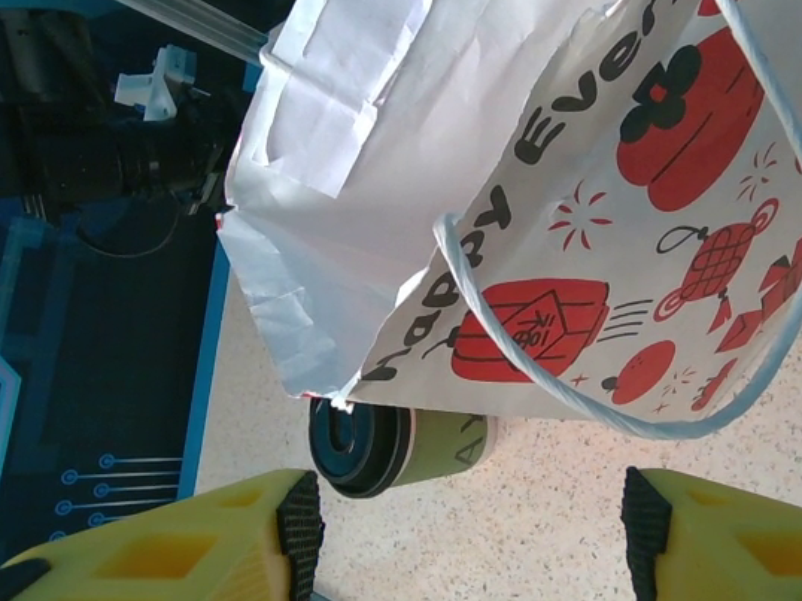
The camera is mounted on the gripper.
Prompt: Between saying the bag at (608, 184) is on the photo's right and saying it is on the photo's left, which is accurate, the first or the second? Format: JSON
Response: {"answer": "the first"}

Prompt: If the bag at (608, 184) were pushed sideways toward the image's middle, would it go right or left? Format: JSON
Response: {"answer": "left"}

